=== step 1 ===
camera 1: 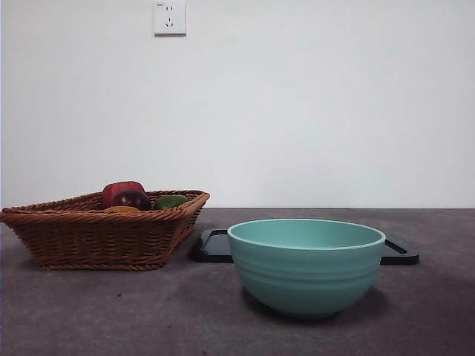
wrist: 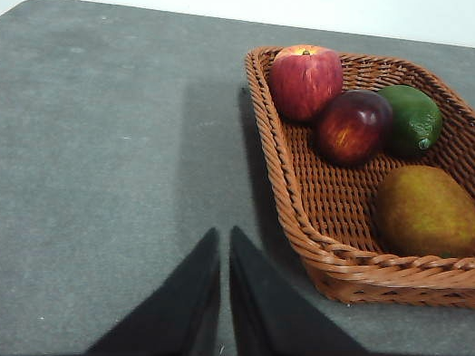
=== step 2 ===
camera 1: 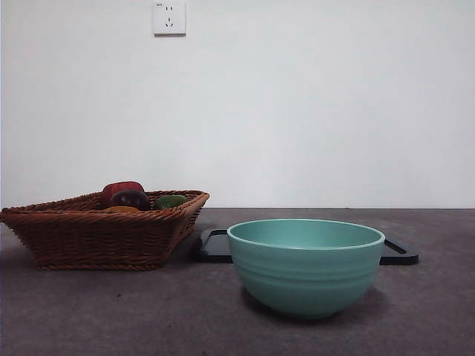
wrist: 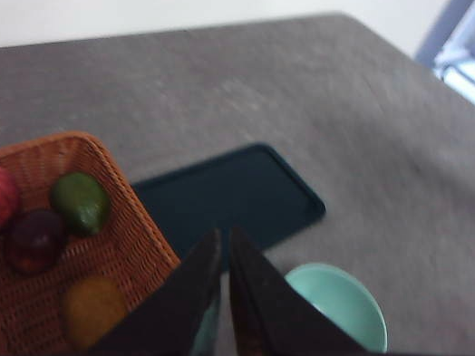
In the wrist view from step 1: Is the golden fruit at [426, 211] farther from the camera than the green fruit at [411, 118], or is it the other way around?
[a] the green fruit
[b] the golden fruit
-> [a] the green fruit
